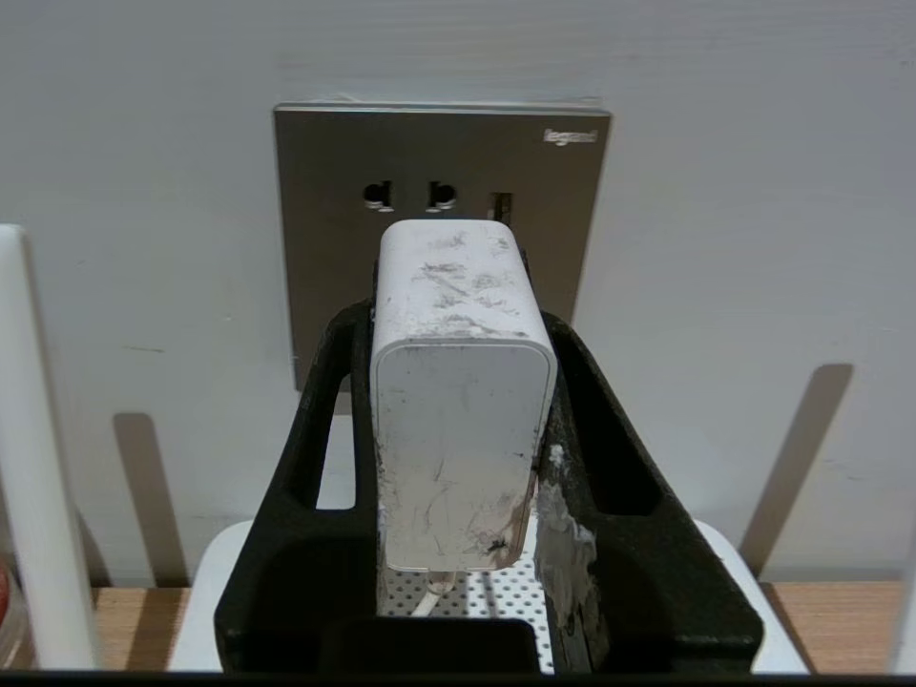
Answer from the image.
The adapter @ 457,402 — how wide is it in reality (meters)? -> I'd say 0.029 m.
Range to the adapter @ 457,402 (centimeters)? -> I'd say 9.9 cm.
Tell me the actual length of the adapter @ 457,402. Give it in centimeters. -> That's around 6.9 cm.
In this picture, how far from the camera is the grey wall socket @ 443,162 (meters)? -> Looks like 0.167 m.
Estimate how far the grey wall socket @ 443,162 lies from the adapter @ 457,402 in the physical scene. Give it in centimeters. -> Somewhere around 9.0 cm.
